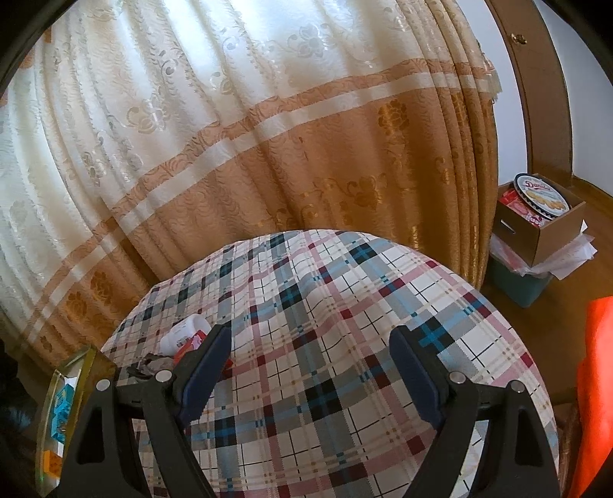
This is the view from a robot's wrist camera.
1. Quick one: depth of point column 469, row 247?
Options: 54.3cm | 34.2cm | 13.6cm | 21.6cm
54.3cm
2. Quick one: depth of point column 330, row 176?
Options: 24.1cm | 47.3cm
47.3cm
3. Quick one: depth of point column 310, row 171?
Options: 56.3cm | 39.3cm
39.3cm
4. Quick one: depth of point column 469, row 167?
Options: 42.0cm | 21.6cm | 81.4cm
42.0cm
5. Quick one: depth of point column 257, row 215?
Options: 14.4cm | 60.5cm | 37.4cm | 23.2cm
37.4cm
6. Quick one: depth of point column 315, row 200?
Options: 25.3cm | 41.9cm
41.9cm
